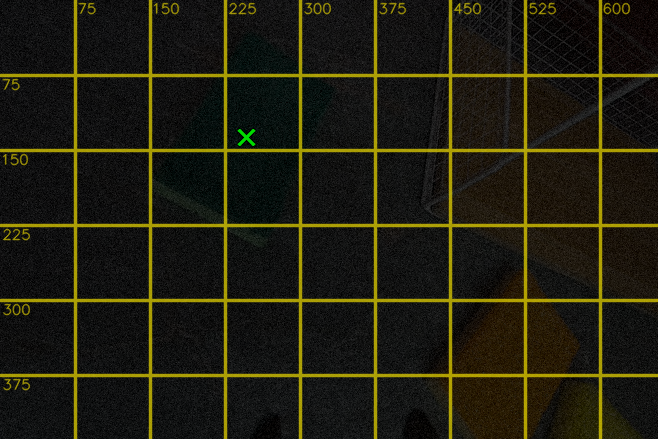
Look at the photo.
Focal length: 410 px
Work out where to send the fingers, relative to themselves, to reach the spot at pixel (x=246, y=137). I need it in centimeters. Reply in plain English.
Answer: That's 5.4 cm left, 1.3 cm up and 17.1 cm forward.
